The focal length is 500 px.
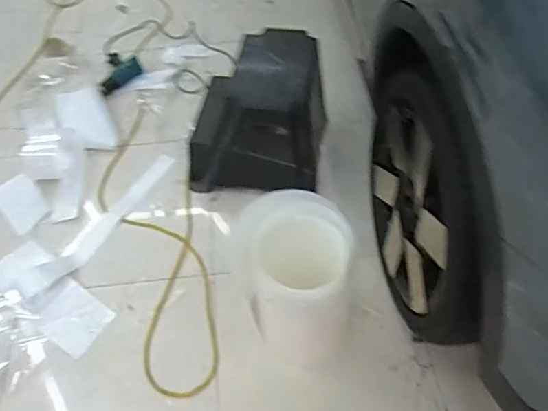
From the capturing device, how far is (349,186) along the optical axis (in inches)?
68.93

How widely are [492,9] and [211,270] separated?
1017mm

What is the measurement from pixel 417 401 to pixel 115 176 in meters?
1.179

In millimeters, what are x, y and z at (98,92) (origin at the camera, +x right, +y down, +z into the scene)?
(-663, -428, 1874)

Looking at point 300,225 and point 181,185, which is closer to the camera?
point 300,225

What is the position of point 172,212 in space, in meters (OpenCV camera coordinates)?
(-0.334, 0.024, 1.627)

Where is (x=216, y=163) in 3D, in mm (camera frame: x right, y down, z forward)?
(-183, -132, 1570)

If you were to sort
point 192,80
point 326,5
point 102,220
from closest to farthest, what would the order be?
point 102,220 → point 192,80 → point 326,5

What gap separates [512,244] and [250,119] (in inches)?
34.90

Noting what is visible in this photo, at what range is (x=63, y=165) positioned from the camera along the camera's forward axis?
166.8cm

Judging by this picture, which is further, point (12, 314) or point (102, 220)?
point (102, 220)

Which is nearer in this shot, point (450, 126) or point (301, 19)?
point (450, 126)

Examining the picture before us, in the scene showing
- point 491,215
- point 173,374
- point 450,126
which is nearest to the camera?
point 491,215

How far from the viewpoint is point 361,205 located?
168.5 cm

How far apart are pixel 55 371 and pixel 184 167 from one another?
29.45 inches

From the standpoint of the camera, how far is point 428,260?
1.127 m

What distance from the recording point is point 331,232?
1.117 metres

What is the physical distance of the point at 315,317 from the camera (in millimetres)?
1377

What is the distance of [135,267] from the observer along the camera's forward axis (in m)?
1.514

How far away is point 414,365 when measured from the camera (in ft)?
4.377

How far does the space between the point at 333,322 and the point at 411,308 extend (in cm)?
23.0

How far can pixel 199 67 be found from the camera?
2.017 m

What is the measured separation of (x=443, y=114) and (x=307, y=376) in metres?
0.771
